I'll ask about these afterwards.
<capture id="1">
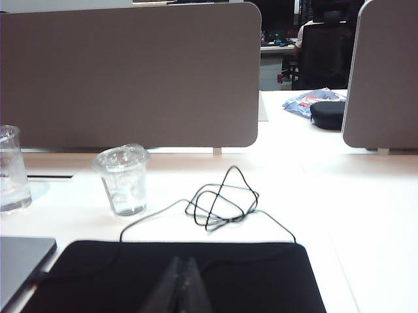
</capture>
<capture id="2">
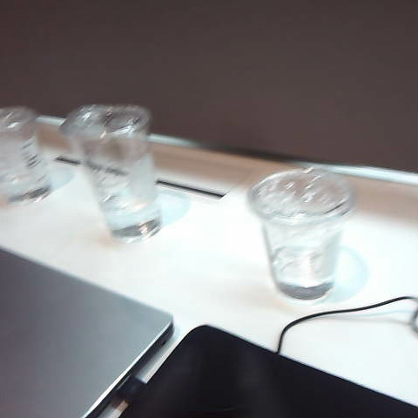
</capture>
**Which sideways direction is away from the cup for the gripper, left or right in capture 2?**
Left.

